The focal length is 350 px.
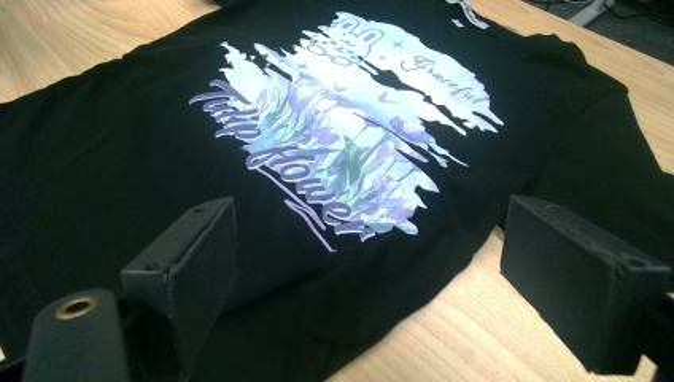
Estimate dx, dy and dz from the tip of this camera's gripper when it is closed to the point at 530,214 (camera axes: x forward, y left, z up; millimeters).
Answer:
(-27, -39, 1)

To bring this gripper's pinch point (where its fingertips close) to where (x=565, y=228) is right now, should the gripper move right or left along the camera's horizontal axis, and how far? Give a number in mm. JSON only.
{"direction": "right", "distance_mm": 42}

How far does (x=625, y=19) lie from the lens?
1.60 metres

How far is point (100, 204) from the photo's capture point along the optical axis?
0.765 ft

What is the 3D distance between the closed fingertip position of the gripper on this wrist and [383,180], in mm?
135

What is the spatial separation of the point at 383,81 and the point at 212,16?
19.8 cm

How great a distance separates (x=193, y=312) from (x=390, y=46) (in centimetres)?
32.9

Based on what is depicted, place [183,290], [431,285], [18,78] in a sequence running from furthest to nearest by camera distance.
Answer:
1. [18,78]
2. [431,285]
3. [183,290]

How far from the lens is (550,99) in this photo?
0.31 metres

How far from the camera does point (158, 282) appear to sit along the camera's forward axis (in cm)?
6.2

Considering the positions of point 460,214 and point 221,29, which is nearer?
point 460,214

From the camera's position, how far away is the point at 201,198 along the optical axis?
239 mm

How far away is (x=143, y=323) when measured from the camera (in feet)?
0.20

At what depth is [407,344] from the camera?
19.6 cm

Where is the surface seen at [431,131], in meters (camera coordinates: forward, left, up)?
(0.277, -0.076, 0.048)

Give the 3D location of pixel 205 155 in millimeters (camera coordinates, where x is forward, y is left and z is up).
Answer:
(260, 98, 27)

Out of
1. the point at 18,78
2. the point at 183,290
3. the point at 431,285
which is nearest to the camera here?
the point at 183,290

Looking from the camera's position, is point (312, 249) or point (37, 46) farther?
point (37, 46)

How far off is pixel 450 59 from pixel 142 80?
0.941 ft

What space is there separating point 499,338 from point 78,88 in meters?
0.37

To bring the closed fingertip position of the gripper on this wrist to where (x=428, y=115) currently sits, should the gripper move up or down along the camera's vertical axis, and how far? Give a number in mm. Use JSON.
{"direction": "up", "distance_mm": 69}

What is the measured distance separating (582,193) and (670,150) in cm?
10.3

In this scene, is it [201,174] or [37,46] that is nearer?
[201,174]

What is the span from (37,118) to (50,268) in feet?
0.47

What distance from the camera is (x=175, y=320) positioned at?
0.06 meters

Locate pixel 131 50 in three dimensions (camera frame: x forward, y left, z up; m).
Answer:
(0.330, 0.197, 0.135)

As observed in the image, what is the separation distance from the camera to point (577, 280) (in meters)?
0.07
